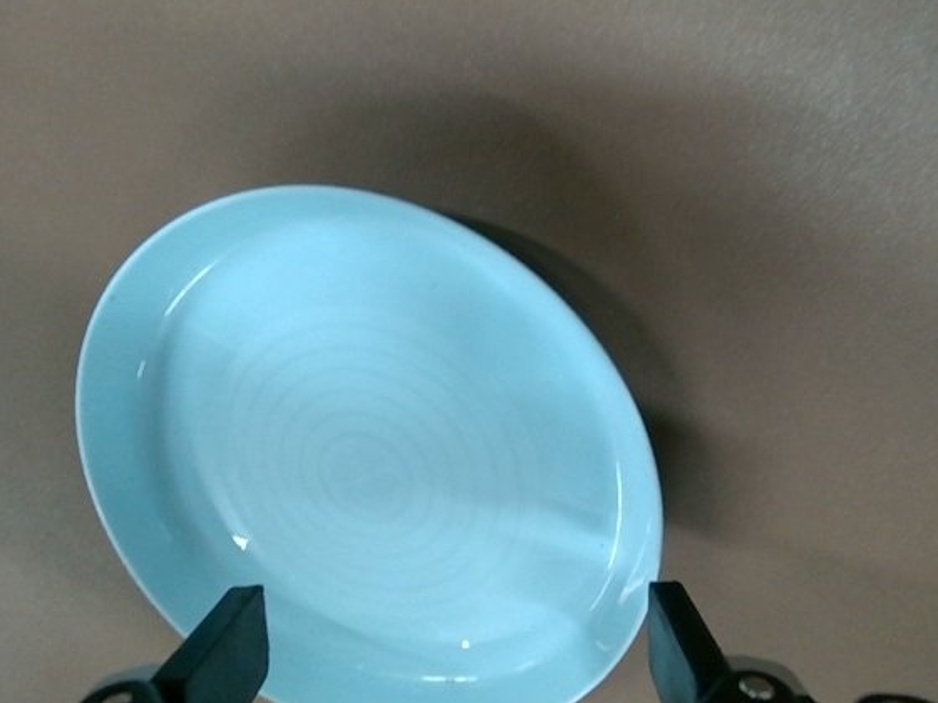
**Question:** Robot, is the pale blue plate at (x=340, y=407) under 100 millimeters from your finger tips? Yes or no?
**Answer:** yes

